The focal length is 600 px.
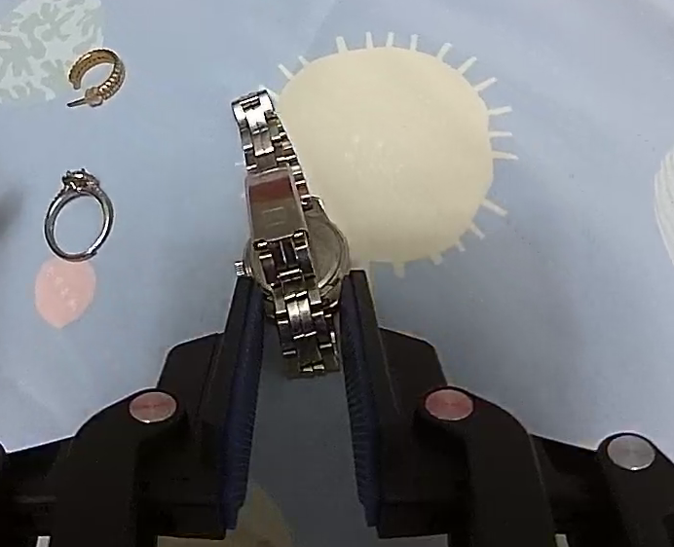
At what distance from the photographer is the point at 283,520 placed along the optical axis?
0.388 feet

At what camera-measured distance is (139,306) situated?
13.8 centimetres

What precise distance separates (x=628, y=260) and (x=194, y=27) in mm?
137

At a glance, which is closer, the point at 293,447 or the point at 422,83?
the point at 293,447

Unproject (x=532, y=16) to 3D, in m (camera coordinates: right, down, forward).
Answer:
(0.057, -0.071, 0.153)

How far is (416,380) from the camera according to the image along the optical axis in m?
0.10

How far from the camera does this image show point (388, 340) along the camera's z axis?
4.10 inches

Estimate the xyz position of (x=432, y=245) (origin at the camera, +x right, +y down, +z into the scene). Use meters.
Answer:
(0.022, -0.006, 0.136)

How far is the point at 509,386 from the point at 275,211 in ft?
0.21

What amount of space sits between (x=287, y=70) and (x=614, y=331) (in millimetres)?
107

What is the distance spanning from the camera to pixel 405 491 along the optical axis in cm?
7.6

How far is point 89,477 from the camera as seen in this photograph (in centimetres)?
6.9

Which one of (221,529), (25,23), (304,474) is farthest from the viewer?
(25,23)

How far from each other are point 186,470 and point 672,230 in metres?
0.12

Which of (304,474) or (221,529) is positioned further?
(304,474)

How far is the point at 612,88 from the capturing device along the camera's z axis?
0.471 ft

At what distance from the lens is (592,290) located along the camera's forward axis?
0.13 metres

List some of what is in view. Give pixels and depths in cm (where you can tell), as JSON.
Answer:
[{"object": "gold hoop earring", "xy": [96, 77]}, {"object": "silver watch", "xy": [284, 226], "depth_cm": 12.9}, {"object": "silver ring", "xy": [77, 228]}]
